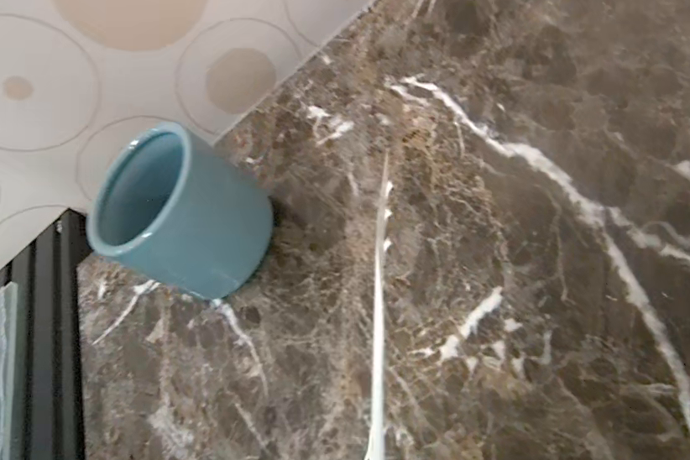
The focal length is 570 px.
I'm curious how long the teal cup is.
0.100 m

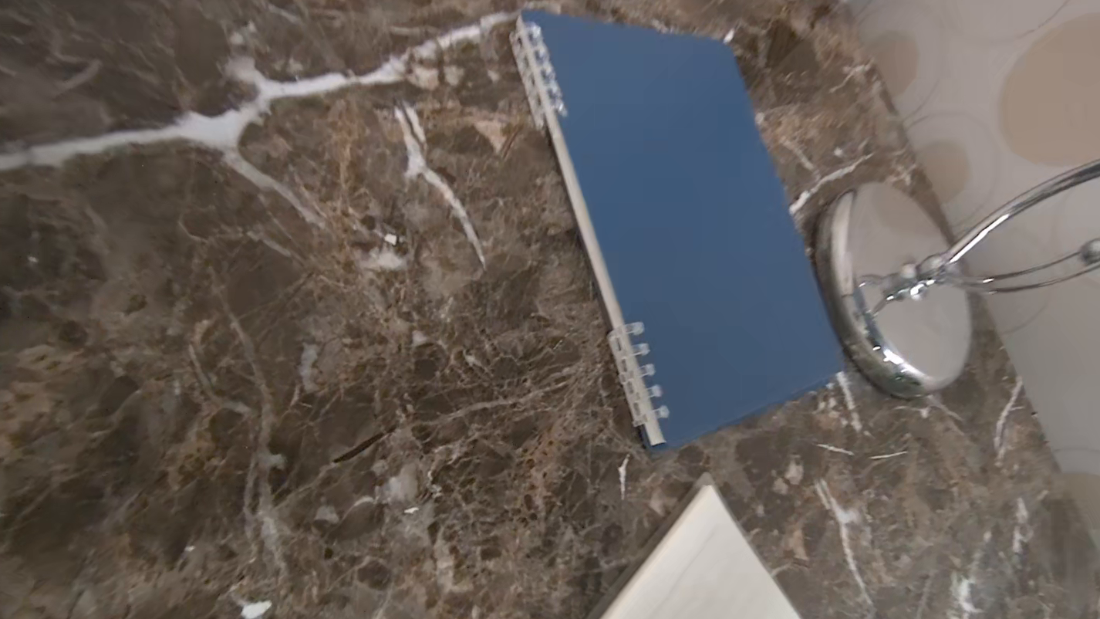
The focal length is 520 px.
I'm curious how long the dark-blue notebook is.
0.210 m

